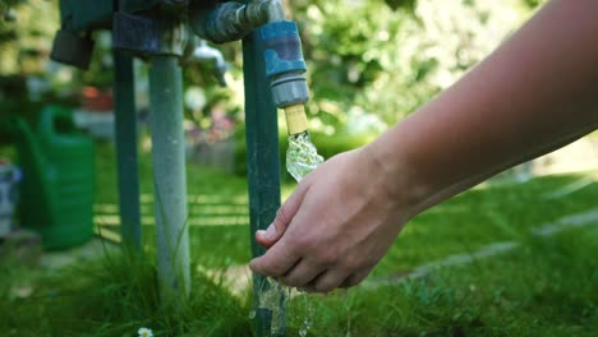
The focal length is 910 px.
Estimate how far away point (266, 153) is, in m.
1.172
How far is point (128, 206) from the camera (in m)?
1.599
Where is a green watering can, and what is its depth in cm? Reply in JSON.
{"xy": [56, 179], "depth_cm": 236.8}
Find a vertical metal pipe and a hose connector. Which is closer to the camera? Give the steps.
Vertical metal pipe: pixel (170, 178), depth ≈ 136.3 cm
Hose connector: pixel (285, 63), depth ≈ 99.5 cm
Compare the depths: 99.5 < 136.3
Answer: hose connector
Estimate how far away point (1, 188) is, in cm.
217.1
